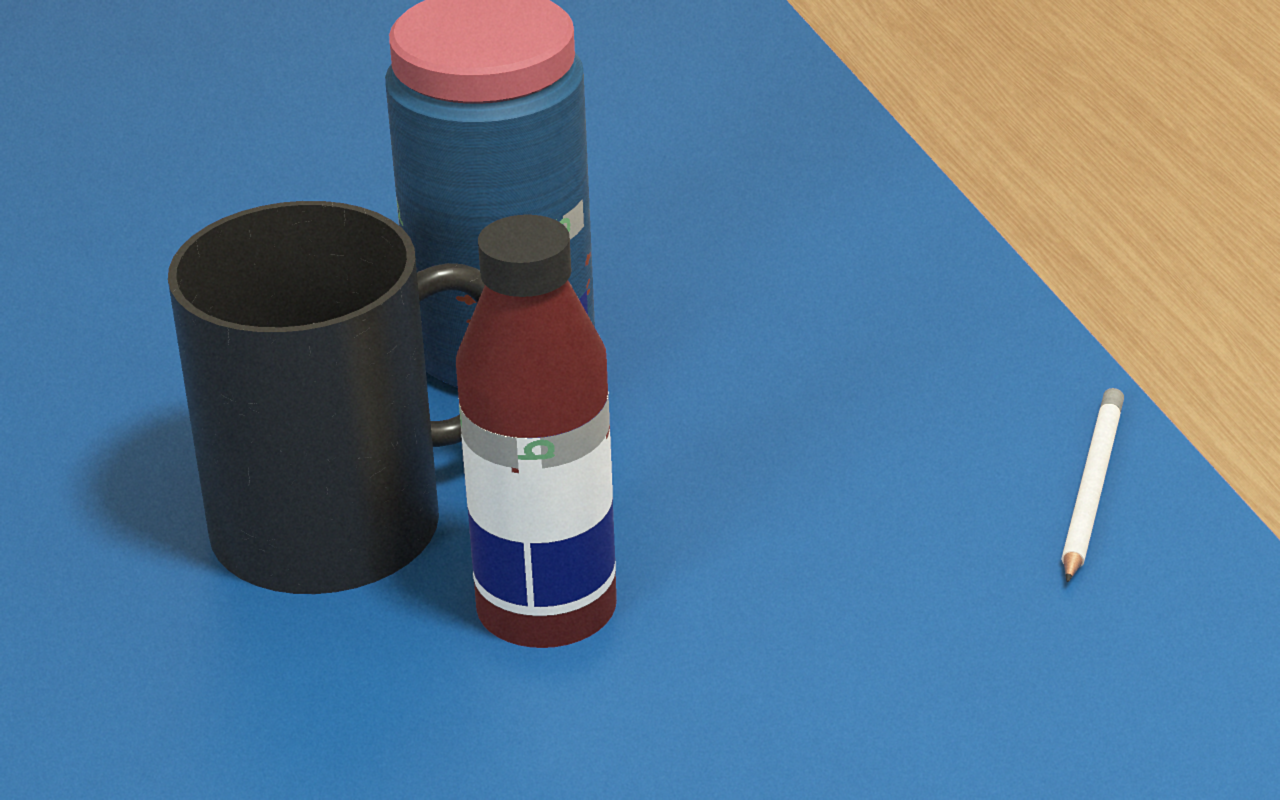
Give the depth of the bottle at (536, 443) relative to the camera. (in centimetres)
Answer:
about 83.6 centimeters
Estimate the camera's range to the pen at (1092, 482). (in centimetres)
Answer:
about 94.4 centimeters
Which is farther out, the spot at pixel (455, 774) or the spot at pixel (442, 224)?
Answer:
the spot at pixel (442, 224)
